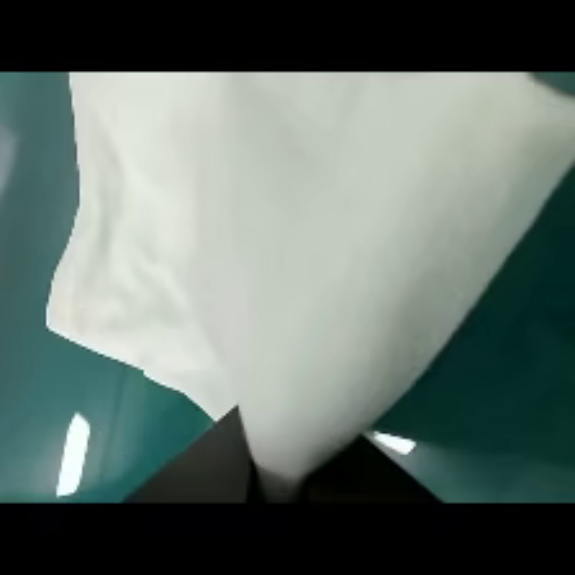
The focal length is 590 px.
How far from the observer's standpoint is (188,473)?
0.114 metres

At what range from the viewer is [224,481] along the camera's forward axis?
11.1cm
